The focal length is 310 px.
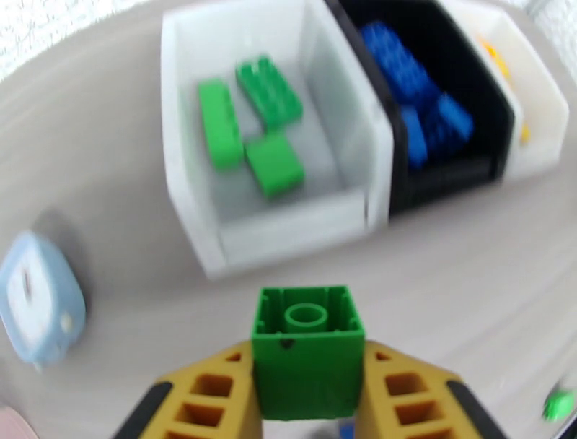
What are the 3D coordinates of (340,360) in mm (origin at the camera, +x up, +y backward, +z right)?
(-42, -76, 11)

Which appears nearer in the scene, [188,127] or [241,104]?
[188,127]

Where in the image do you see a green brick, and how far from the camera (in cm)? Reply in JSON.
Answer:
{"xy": [308, 336], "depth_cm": 7.6}

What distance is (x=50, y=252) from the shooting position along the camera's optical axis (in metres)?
0.164

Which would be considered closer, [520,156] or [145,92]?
[520,156]

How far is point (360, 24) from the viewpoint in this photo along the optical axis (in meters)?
0.223

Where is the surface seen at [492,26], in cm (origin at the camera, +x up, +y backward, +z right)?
(21.5, -24.3, 22.4)

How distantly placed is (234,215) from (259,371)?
15.0 centimetres

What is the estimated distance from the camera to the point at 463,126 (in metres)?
0.200

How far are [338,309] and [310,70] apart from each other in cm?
19.8

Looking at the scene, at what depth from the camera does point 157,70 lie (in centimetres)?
24.2

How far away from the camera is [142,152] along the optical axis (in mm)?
220

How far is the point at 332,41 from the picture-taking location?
0.174 meters

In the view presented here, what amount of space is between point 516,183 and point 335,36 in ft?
0.761

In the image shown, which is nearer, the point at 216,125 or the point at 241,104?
the point at 216,125

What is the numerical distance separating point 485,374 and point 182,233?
11.20 inches

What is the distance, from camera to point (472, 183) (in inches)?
8.00

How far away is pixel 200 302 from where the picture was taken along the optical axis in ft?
0.643
